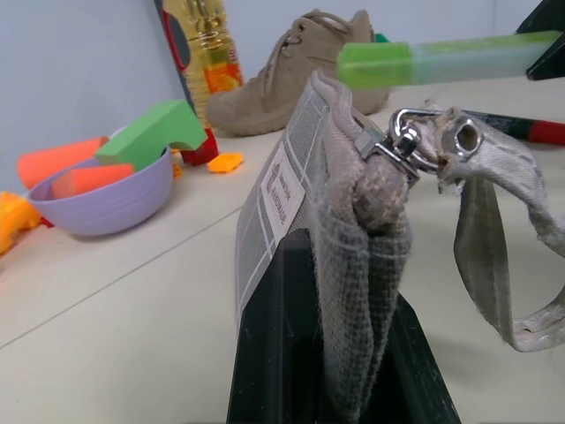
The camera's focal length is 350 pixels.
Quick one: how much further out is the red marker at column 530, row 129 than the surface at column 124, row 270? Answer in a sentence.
Relative to the surface at column 124, row 270, the red marker at column 530, row 129 is further back by 0.040 meters.

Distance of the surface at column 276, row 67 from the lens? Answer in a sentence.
By my estimate, the surface at column 276, row 67 is 0.464 meters from the camera.

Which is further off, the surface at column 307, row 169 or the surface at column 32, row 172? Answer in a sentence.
Of the surface at column 307, row 169 and the surface at column 32, row 172, the more remote from the camera is the surface at column 32, row 172.

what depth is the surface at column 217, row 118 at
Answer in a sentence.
The surface at column 217, row 118 is at a depth of 0.513 meters.

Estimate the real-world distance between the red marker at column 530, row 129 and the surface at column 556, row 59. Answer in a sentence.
Measured point to point, the red marker at column 530, row 129 and the surface at column 556, row 59 are 0.178 meters apart.

